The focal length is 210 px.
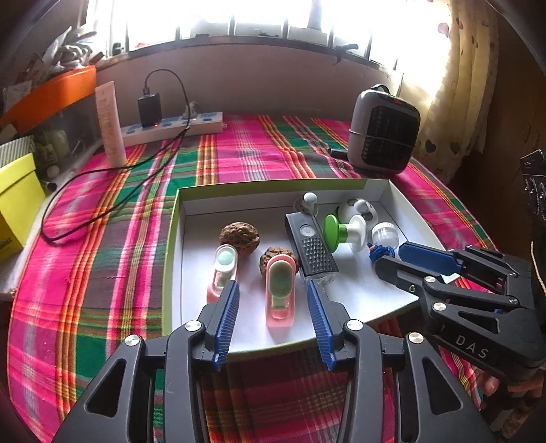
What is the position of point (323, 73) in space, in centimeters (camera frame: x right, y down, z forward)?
(14.0, -44.2, 45.4)

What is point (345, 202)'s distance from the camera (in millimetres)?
217

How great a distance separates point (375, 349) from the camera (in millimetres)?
61

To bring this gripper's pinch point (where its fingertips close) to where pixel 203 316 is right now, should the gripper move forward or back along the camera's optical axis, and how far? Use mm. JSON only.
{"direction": "back", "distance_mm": 46}

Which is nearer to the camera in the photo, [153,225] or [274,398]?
[274,398]

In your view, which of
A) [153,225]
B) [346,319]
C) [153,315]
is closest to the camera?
[346,319]

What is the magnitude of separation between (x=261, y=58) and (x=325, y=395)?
2.051 feet

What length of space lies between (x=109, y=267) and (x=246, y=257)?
0.133 meters

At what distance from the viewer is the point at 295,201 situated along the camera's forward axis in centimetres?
21.6

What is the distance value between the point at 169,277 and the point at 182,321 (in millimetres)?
35

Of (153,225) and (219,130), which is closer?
(153,225)

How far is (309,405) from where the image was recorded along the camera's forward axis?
0.100 m

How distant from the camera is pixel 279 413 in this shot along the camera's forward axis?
9.6cm

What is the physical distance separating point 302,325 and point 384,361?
0.081 m

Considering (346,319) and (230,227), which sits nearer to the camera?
(346,319)

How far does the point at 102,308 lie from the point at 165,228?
0.334 ft

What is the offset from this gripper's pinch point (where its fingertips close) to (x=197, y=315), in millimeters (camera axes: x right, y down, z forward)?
(-54, 25, 5)

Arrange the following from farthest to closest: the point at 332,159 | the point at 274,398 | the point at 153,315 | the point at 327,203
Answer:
the point at 332,159
the point at 327,203
the point at 153,315
the point at 274,398

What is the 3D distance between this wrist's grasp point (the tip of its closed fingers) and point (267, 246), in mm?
58

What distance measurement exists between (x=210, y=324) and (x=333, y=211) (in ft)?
0.601

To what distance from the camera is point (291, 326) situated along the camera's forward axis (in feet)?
0.452

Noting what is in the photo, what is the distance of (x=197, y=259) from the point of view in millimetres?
168

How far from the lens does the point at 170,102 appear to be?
0.412m

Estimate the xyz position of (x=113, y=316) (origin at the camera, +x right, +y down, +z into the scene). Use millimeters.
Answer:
(-128, 68, 123)

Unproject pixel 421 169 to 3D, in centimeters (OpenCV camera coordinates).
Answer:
(33.7, -14.1, 37.4)

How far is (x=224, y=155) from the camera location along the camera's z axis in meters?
0.295

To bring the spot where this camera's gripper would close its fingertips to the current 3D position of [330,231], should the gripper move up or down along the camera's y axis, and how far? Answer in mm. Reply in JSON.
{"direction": "up", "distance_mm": 35}
